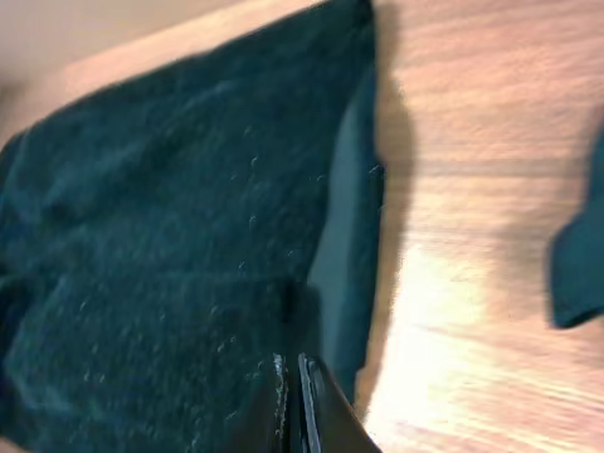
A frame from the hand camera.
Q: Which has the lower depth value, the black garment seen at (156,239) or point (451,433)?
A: Point (451,433), by the look of it.
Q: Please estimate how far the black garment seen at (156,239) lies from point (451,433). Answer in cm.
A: Straight line: 28.4 centimeters.
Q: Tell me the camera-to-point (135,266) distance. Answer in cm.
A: Estimated at 37.8 centimeters.
